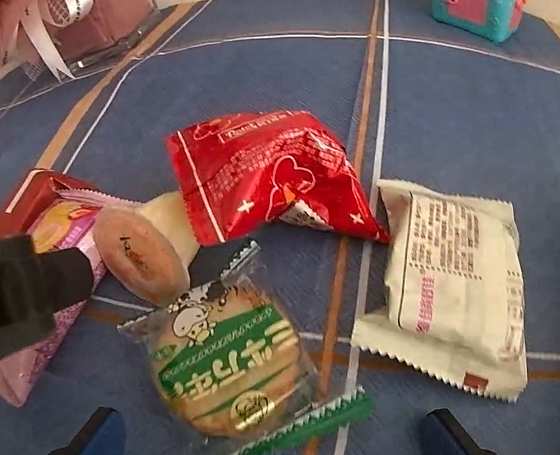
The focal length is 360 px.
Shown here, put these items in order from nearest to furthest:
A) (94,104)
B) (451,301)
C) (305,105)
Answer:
(451,301) → (305,105) → (94,104)

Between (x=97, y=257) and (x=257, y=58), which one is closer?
(x=97, y=257)

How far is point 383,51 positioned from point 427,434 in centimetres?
23.8

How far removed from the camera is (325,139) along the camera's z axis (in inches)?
4.93

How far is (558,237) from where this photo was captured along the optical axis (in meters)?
0.132

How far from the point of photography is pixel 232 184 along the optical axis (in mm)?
114

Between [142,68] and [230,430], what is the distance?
0.295m

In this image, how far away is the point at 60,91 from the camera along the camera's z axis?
31.5cm

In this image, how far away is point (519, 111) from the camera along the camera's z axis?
0.183m

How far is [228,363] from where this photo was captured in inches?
4.13

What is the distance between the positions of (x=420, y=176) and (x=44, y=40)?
312mm

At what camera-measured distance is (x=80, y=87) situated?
0.983ft

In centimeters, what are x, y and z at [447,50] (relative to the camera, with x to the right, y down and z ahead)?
(12.3, -14.0, 22.9)

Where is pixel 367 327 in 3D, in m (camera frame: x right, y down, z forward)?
(0.028, 0.031, 0.107)

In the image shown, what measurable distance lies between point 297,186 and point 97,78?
0.935ft

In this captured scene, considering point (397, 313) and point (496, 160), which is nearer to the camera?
point (397, 313)

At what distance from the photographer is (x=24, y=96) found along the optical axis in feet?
1.153

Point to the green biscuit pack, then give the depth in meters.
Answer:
(231, 354), 0.107 meters
